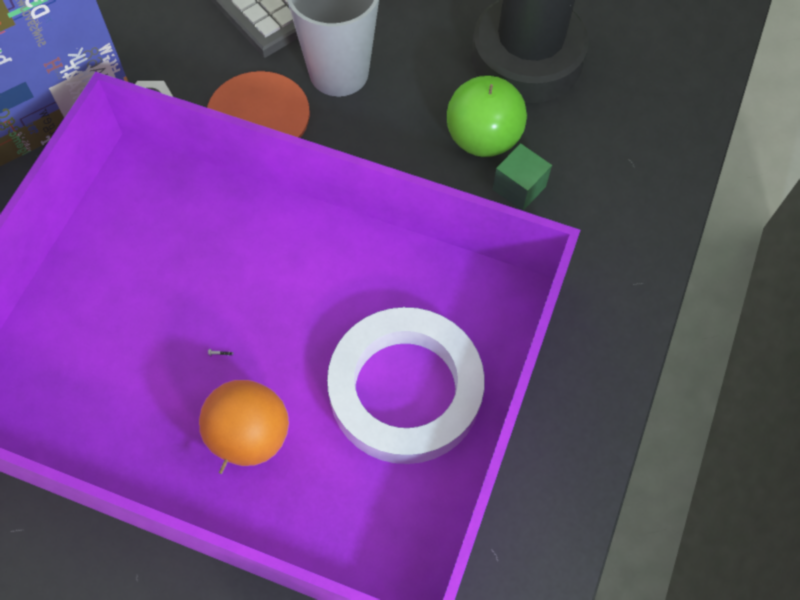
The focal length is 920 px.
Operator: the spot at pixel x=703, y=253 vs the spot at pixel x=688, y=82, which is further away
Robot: The spot at pixel x=703, y=253.
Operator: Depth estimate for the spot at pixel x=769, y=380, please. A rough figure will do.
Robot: Roughly 120 cm.
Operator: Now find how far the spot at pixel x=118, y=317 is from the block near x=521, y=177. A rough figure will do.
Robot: Roughly 34 cm.
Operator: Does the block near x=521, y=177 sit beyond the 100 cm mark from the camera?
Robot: Nope.
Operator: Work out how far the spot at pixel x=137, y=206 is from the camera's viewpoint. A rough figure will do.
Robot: Roughly 76 cm.
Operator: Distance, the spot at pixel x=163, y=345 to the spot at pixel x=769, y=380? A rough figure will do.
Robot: Roughly 83 cm.
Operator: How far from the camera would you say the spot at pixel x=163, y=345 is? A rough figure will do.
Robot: Roughly 71 cm.
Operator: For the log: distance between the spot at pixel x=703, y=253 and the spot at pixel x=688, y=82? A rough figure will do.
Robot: Roughly 81 cm.
